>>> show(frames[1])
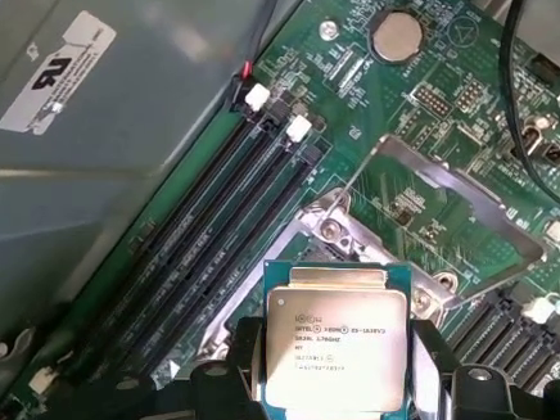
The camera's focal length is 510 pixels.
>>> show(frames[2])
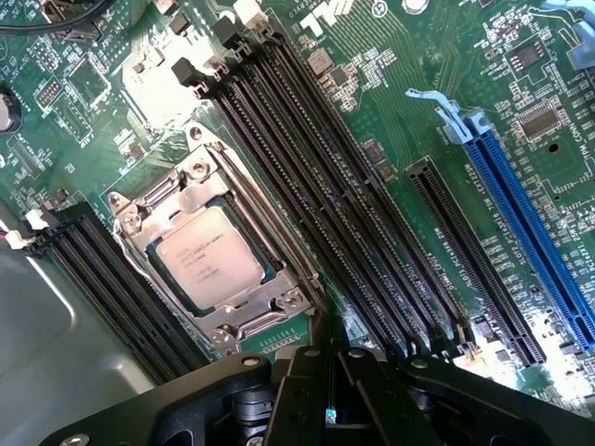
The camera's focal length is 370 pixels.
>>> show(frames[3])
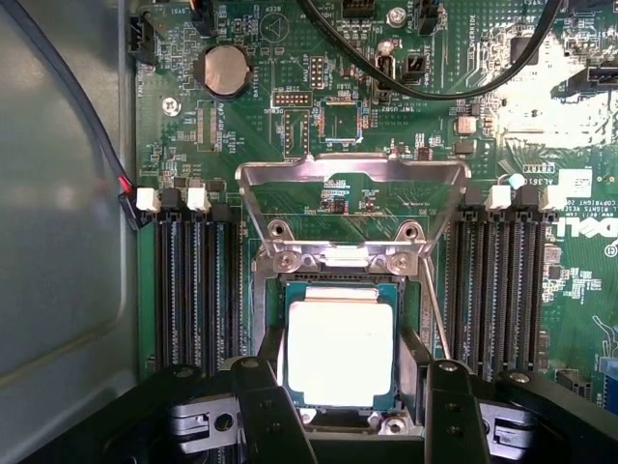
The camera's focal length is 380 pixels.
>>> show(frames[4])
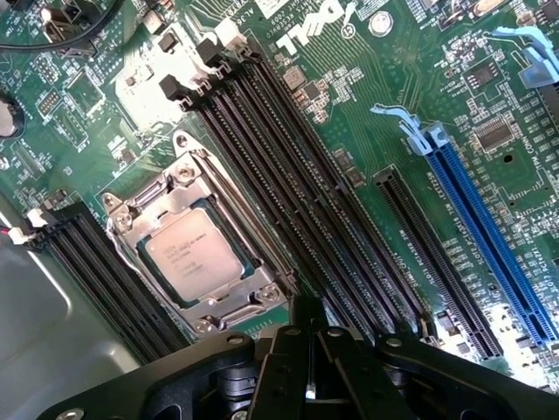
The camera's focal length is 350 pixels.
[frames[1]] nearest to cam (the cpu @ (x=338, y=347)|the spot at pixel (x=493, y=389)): The spot at pixel (x=493, y=389).
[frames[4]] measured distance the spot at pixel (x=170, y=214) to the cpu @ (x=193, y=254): 0.9 in.
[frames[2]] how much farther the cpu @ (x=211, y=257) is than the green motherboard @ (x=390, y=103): 1.3 in.
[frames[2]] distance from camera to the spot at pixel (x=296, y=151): 5.6 in.
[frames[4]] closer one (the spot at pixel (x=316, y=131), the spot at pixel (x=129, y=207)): The spot at pixel (x=316, y=131).
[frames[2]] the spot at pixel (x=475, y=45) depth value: 4.7 in.
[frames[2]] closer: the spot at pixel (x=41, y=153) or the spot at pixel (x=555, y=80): The spot at pixel (x=555, y=80).
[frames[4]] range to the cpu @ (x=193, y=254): 6.6 in.
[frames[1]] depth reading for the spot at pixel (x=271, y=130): 8.0 in.
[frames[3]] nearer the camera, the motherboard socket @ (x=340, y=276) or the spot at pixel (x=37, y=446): The spot at pixel (x=37, y=446).
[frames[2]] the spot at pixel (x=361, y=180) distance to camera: 5.4 in.
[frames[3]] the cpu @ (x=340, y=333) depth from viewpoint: 5.9 in.
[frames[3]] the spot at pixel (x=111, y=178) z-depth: 6.0 in.
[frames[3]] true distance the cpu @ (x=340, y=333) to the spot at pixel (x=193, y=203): 3.0 in.
